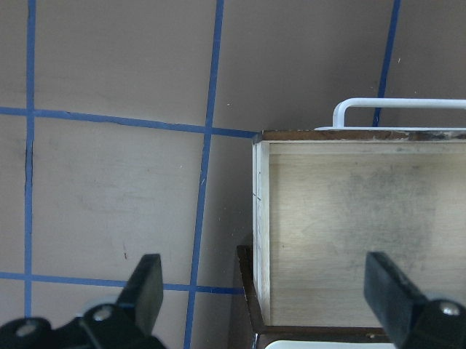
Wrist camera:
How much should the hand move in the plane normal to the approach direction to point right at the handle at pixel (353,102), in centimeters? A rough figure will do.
Right by 10 cm; up by 7 cm
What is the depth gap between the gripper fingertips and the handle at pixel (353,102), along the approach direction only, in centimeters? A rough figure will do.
About 20 cm
